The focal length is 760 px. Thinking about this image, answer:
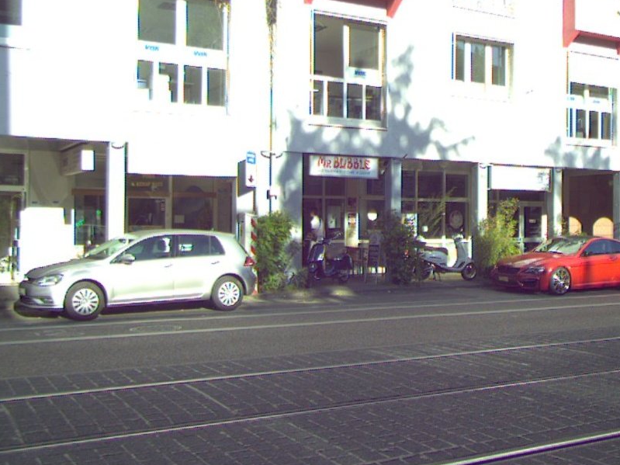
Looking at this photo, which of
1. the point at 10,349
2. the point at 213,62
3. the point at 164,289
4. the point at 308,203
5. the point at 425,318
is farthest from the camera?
the point at 308,203

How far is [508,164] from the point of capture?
72.9 ft

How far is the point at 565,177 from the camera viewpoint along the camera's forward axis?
2590cm

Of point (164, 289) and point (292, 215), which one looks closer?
point (164, 289)

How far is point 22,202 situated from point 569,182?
19.1 metres

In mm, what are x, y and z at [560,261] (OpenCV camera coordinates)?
(6050, 672, 18209)

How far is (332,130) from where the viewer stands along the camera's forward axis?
59.8ft

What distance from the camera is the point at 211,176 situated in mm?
19973

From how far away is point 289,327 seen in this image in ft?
38.1

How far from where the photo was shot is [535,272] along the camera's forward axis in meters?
17.9

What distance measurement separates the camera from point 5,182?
58.1 feet

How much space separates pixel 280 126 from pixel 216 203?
11.4 feet

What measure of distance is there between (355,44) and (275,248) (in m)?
7.27

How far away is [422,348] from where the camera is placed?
870 cm

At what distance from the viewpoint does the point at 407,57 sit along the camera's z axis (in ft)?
63.0

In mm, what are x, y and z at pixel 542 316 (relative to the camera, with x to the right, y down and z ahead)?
(3965, 1364, 12923)

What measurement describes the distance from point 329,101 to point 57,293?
8.95 m

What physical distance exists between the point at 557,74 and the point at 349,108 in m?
6.17

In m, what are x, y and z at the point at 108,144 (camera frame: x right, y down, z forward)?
(-4.10, -1.74, 15.75)

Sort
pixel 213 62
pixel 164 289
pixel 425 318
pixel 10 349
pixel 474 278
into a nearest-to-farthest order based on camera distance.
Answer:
pixel 10 349 < pixel 425 318 < pixel 164 289 < pixel 213 62 < pixel 474 278

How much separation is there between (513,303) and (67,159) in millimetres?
10670

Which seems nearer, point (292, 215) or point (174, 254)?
point (174, 254)

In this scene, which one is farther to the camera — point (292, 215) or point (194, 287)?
point (292, 215)
